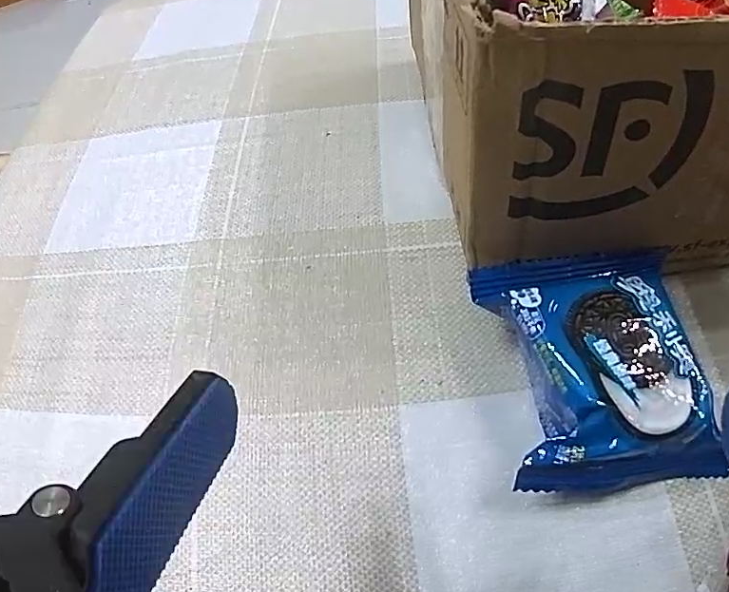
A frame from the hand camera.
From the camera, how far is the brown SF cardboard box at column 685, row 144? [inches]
6.4in

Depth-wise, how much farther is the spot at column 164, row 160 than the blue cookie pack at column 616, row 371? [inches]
5.5in

